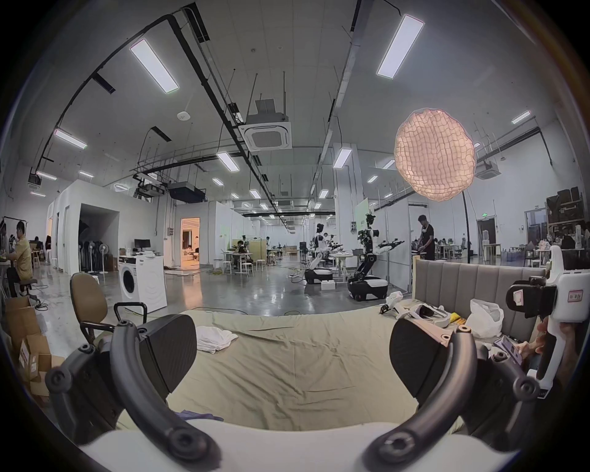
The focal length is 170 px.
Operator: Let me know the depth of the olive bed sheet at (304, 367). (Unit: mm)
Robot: 594 mm
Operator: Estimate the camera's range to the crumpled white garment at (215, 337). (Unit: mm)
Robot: 759 mm
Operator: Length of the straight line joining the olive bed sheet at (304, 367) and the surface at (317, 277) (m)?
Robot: 3.642 m
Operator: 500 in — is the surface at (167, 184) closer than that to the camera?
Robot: Yep
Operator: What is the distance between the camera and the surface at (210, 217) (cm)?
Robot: 688.1 cm
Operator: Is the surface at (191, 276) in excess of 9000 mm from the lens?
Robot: Nope
